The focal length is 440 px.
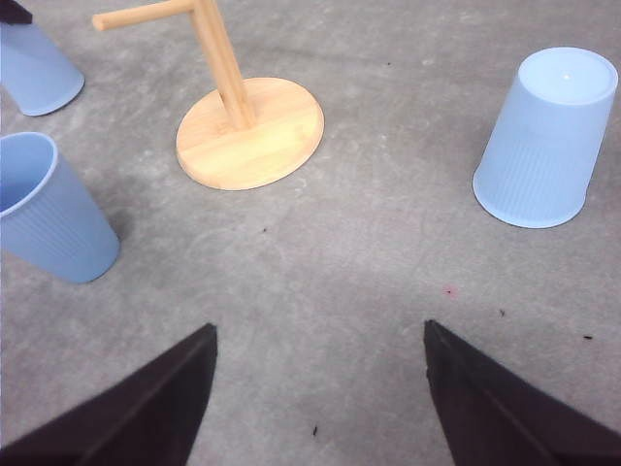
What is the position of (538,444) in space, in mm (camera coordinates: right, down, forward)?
(35, 34, 70)

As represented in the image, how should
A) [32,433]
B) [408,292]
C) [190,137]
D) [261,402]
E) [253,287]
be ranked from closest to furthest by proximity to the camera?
1. [32,433]
2. [261,402]
3. [408,292]
4. [253,287]
5. [190,137]

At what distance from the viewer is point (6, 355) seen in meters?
0.344

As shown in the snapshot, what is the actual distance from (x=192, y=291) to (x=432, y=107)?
282 millimetres

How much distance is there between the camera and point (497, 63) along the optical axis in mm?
450

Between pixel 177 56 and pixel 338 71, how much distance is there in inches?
8.31

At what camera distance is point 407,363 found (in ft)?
0.966

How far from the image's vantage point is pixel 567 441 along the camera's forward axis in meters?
0.070

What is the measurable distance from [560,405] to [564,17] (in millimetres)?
524

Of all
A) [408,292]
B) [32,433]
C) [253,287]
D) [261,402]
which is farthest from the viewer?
[253,287]

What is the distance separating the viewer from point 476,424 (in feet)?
0.299

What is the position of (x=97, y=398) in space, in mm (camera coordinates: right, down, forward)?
(-42, 32, 84)

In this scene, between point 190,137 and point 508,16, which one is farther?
point 508,16

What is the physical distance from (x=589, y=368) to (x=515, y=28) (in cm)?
36.9

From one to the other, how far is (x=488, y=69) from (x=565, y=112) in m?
0.208

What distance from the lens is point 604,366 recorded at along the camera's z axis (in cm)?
27.5

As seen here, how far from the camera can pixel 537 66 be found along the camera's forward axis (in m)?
0.280

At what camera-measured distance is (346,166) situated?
40.2cm

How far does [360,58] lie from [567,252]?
0.982 feet

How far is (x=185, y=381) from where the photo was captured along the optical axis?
0.327ft

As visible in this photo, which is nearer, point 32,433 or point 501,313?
point 32,433

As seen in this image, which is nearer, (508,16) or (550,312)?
(550,312)

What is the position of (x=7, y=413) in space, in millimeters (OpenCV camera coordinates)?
(-226, 132, 317)
